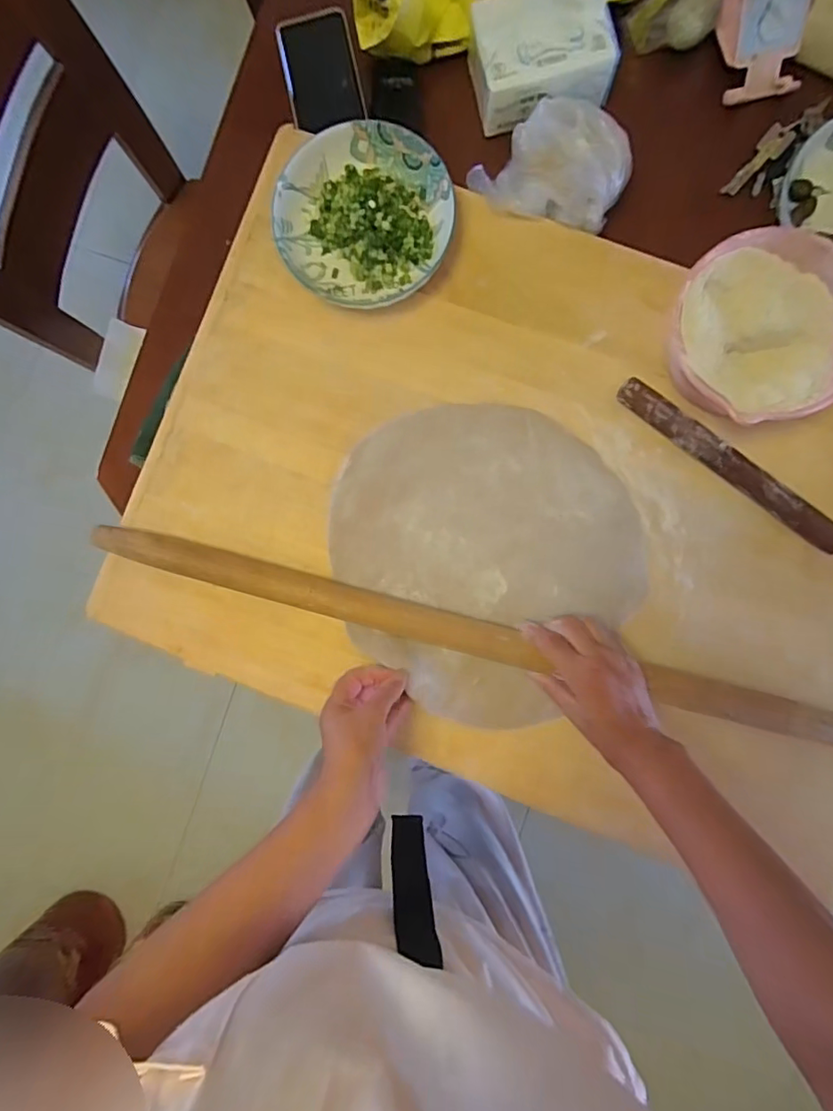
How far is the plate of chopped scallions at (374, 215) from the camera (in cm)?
52.0
